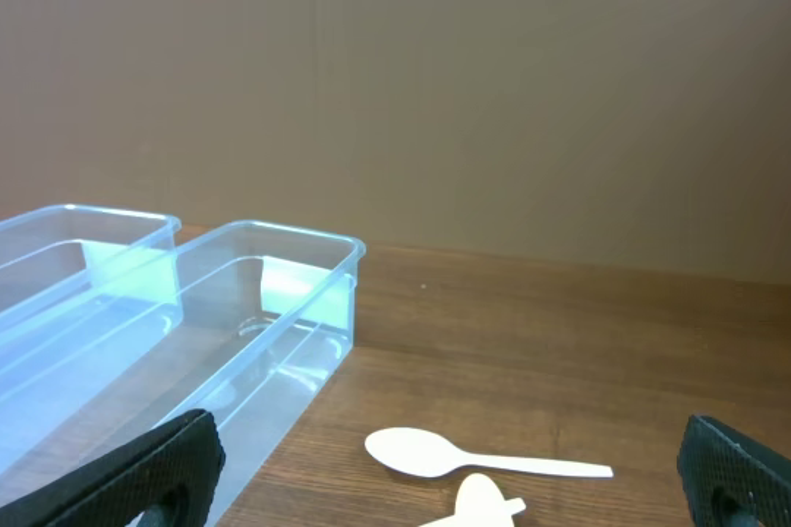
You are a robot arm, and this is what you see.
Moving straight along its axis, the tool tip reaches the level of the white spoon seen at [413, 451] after 15.9 cm.
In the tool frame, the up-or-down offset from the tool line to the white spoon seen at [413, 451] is 17.1 cm down.
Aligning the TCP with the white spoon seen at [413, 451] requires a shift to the left.
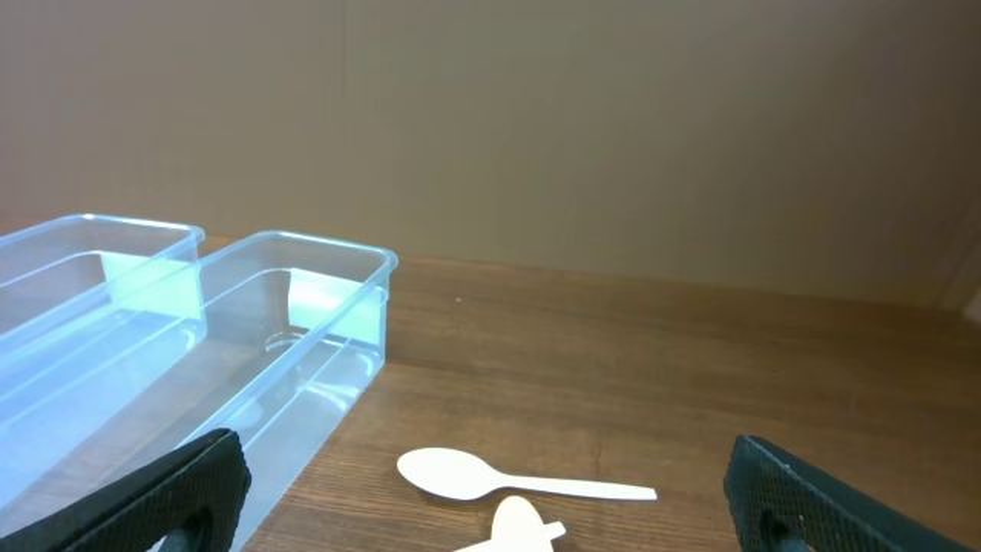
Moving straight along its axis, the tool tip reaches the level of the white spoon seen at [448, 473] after 15.9 cm.
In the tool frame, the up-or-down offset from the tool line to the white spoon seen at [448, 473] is 17.1 cm down.
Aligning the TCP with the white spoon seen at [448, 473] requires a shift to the left.
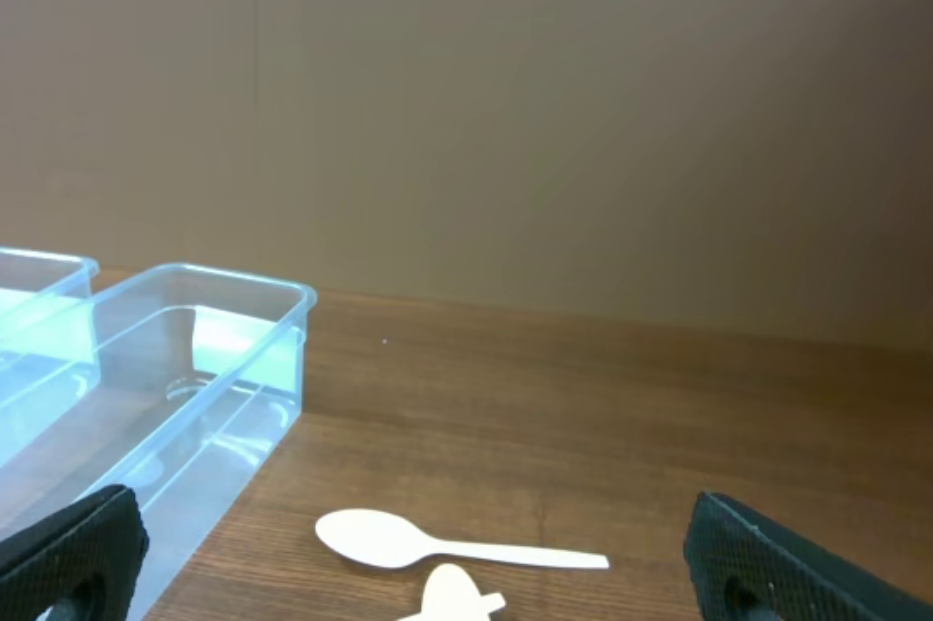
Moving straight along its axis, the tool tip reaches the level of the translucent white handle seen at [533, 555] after 16.3 cm.
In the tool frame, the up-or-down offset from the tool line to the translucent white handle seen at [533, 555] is 19.1 cm down.
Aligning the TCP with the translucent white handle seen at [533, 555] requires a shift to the right.
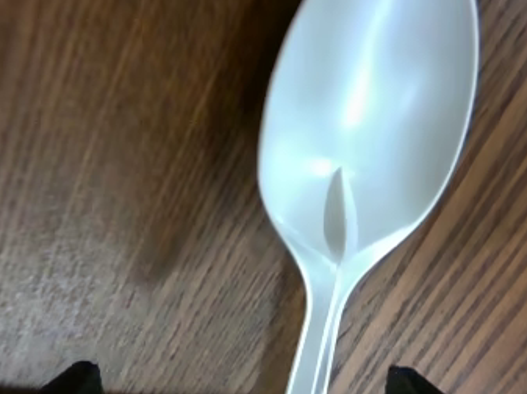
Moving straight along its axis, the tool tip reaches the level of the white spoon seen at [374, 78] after 1.6 cm.
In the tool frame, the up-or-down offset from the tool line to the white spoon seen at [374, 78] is 5.4 cm up.
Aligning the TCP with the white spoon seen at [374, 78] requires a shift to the right.
